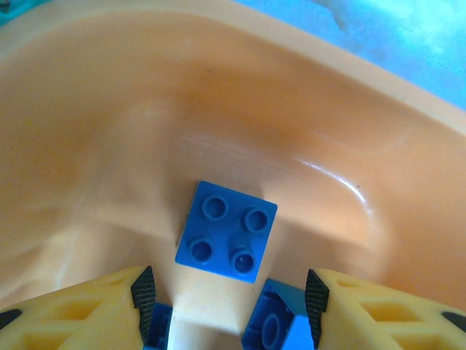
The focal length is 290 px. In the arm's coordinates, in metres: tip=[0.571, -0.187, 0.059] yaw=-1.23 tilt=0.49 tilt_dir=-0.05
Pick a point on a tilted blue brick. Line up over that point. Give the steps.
Tilted blue brick: pixel (280, 324)
Spot straight below the gripper: (223, 269)
Offset right in the picture ≈ 0.020 m
Offset up in the picture ≈ -0.020 m
Picture right, in the arm's axes = (cos(yaw), sin(yaw)) = (cos(-1.23), sin(-1.23)) = (0.334, -0.942)
Picture up, in the arm's axes = (-sin(yaw), cos(yaw)) = (0.942, 0.334)
Move = offset right · picture right + offset up · picture up = 0.020 · (0.334, -0.942) + (-0.020) · (0.942, 0.334) = (-0.012, -0.026) m
Target = tip + move = (0.571, -0.187) + (-0.012, -0.026) = (0.559, -0.213) m
Length of the move = √((-0.012)² + (-0.026)²) = 0.029 m
Lined up to begin with (within 0.02 m)? 0.029 ≥ 0.02, so no
